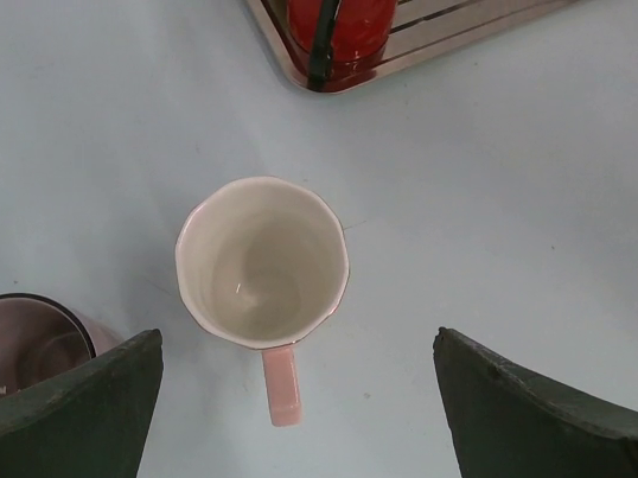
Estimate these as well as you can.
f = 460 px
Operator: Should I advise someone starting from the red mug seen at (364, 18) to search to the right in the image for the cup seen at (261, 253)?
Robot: No.
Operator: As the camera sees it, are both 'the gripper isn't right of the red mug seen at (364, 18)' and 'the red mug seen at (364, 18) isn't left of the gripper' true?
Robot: Yes.
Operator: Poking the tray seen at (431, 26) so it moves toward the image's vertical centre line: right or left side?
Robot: Right.
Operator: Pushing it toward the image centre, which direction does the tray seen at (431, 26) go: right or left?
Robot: Left.
